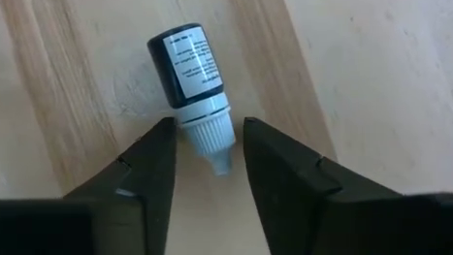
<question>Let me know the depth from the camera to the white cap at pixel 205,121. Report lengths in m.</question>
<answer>It's 0.097 m away.</answer>
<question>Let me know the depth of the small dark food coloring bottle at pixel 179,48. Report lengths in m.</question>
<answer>It's 0.096 m away.</answer>
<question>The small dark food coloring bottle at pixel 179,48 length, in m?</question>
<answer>0.050 m.</answer>
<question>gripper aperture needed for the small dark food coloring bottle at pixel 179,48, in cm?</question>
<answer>Looks like 1.6 cm.</answer>
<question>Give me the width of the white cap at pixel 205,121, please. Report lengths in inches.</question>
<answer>Probably around 0.5 in.</answer>
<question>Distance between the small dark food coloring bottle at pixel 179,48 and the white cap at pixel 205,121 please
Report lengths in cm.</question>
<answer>It comes to 2.3 cm.</answer>
